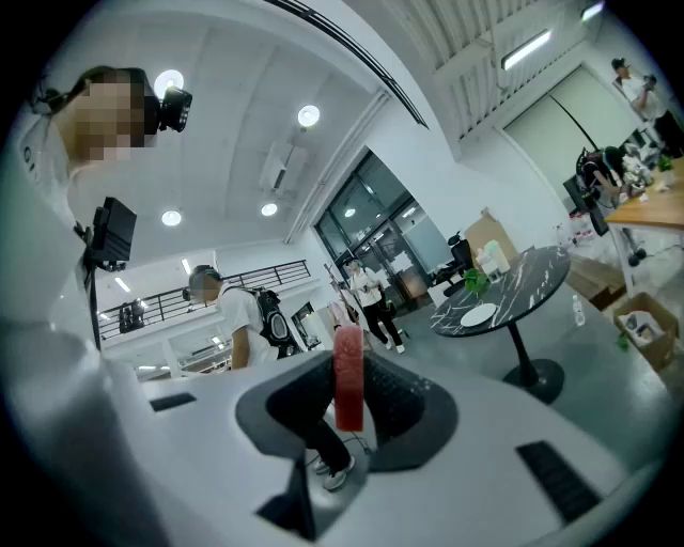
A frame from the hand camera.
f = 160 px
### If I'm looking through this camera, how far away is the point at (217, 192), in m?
3.926 meters.

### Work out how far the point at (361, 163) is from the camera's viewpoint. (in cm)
434.0 centimeters.

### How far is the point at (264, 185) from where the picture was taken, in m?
4.353 meters.

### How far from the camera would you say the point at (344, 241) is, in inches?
209.7 inches.

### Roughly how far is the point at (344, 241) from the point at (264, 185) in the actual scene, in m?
3.154 meters.

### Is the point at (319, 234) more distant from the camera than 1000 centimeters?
Nope.

